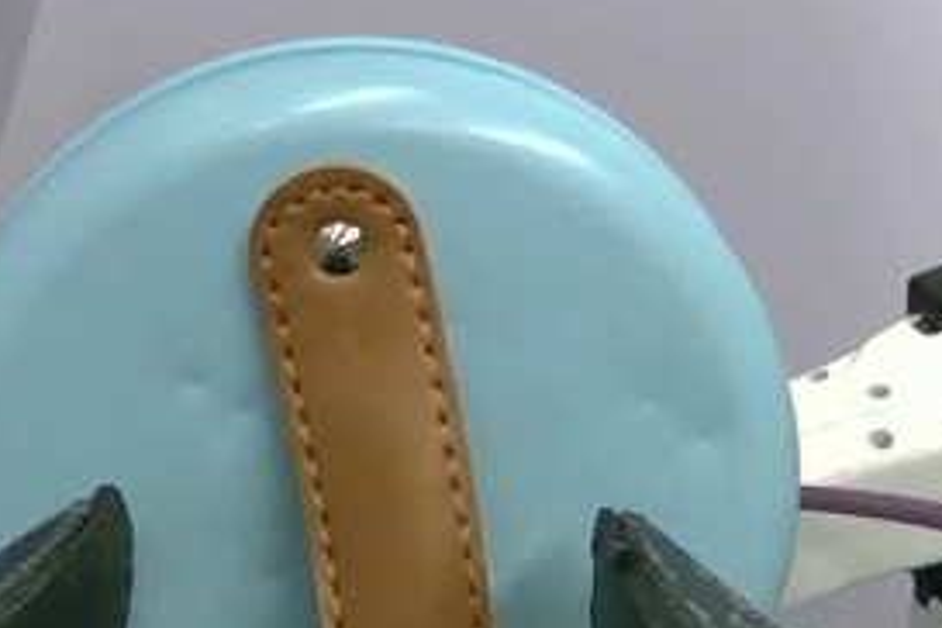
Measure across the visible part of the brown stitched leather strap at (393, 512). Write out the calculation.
Actual span ≈ 1.8 cm
Endpoints: (307, 522), (475, 503)
Span in the image = √((475 - 307)² + (522 - 503)²) = 169 px
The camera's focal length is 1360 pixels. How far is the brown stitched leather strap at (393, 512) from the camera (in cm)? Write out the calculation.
Depth = focal length × actual span / span in the image = 1360 × 1.8 / 169 = 14.5 cm
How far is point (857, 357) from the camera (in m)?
0.41
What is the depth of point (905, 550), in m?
0.39
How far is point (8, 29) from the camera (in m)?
0.95
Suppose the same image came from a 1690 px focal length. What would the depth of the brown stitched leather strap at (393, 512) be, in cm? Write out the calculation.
Depth = focal length × actual span / span in the image = 1690 × 1.8 / 169 = 18.0 cm
